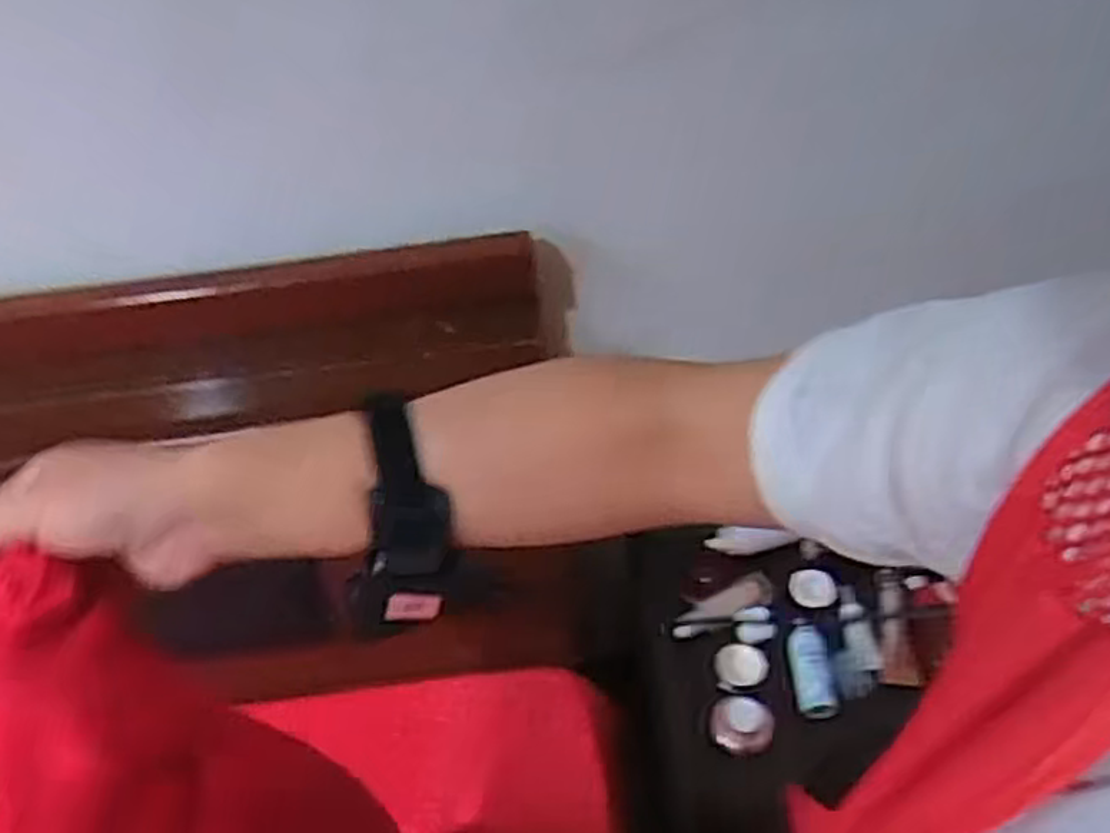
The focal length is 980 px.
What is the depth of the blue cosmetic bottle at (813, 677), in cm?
104.5
